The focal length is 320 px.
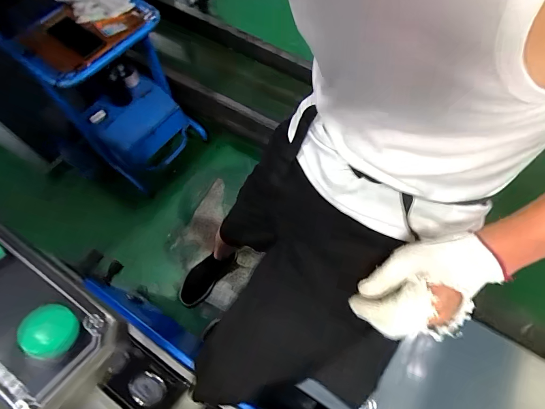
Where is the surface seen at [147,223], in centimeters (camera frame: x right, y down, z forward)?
(-53.8, 8.1, 136.0)

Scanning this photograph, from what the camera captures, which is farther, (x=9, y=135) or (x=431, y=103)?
(x=9, y=135)

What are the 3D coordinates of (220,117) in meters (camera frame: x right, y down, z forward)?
(-0.259, -0.435, 1.557)

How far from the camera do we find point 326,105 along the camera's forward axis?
1.265 feet

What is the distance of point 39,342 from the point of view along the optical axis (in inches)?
10.44

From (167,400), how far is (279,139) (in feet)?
1.57

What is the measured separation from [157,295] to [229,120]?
86.8 centimetres

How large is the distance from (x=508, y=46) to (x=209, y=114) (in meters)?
1.51

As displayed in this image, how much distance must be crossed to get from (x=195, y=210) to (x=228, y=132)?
43.7cm

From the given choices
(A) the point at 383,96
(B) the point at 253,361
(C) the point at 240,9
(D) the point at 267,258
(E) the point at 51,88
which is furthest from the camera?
(C) the point at 240,9

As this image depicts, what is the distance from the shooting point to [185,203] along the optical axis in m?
1.44

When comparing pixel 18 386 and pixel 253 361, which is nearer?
pixel 18 386

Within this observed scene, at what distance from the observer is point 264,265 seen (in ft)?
1.74

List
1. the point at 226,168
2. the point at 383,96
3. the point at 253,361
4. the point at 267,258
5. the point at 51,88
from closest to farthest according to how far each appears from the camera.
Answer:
the point at 383,96 → the point at 253,361 → the point at 267,258 → the point at 51,88 → the point at 226,168

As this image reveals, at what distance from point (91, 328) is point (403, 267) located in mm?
330

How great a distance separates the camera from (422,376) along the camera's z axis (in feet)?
1.69

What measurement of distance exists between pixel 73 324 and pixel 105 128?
47.48 inches

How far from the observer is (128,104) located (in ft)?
4.15

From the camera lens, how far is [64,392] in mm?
267

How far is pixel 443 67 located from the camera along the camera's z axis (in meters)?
0.20

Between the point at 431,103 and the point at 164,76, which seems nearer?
the point at 431,103

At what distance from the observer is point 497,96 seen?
196 mm

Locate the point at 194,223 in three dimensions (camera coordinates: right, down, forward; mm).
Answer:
(-343, 83, 1392)
